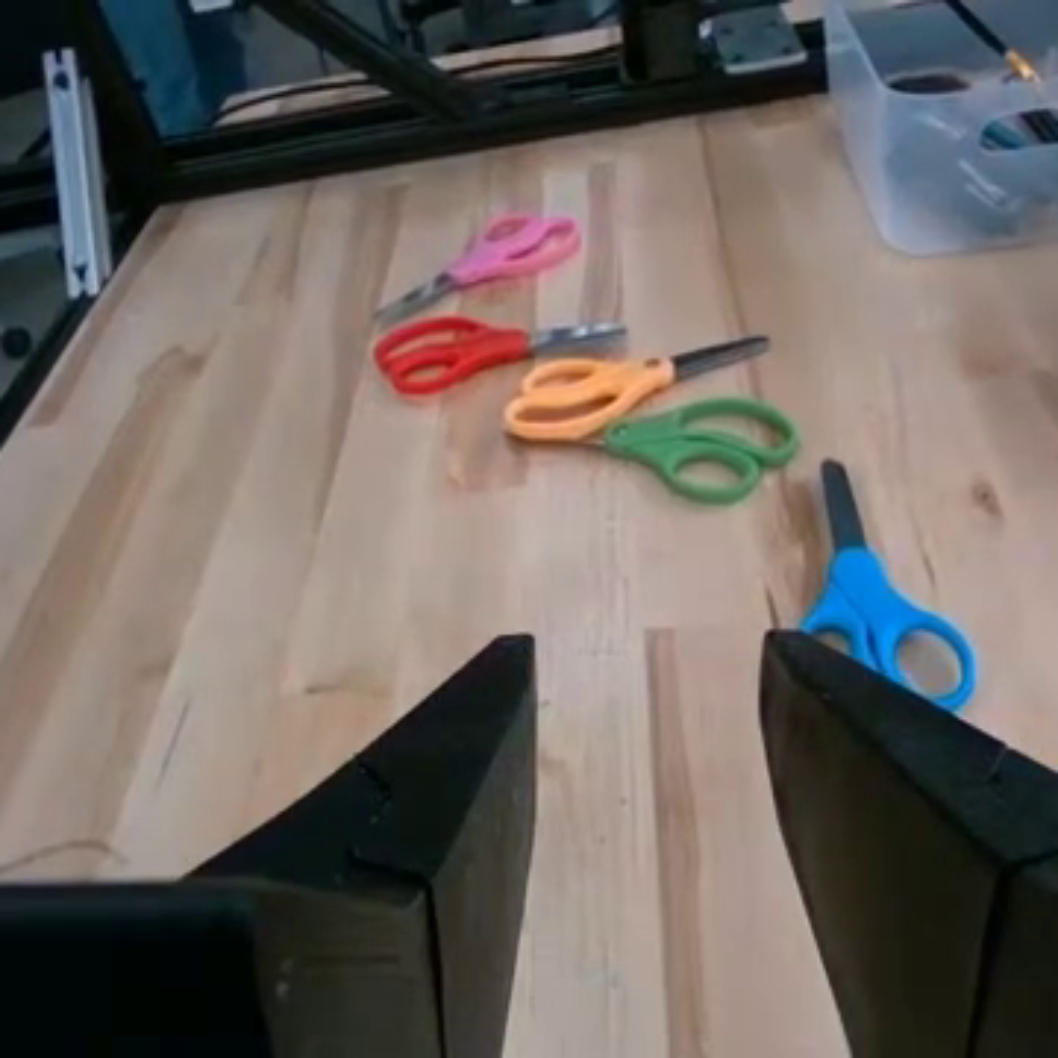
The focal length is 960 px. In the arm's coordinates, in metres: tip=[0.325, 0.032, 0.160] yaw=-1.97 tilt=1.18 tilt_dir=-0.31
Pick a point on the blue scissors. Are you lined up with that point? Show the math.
Blue scissors: at (877, 612)
Going straight down, the gripper lands: below the picture
Gap right in the picture ≈ 0.054 m
Gap up in the picture ≈ 0.142 m
Picture right, in the arm's axes = (cos(yaw), sin(yaw)) = (cos(-1.97), sin(-1.97)) = (-0.389, -0.921)
Picture up, in the arm's axes = (-sin(yaw), cos(yaw)) = (0.921, -0.389)
Move = gap right × picture right + gap up × picture up = 0.054 × (-0.389, -0.921) + 0.142 × (0.921, -0.389) = (0.110, -0.105) m
Target = tip + move = (0.325, 0.032) + (0.110, -0.105) = (0.435, -0.073) m
Distance to move = √(0.110² + (-0.105)²) = 0.152 m
Lined up (within 0.02 m)? 0.152 ≥ 0.02, so no
